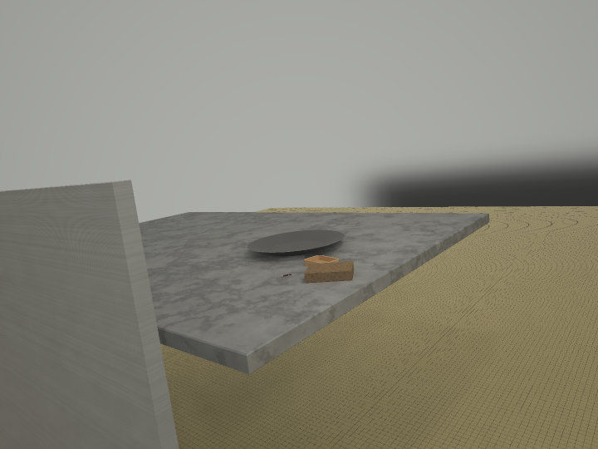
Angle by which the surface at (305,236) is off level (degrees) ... 19
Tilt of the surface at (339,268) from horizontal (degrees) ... 2
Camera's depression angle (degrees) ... 10
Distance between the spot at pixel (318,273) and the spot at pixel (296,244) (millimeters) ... 350
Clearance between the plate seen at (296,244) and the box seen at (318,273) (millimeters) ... 118
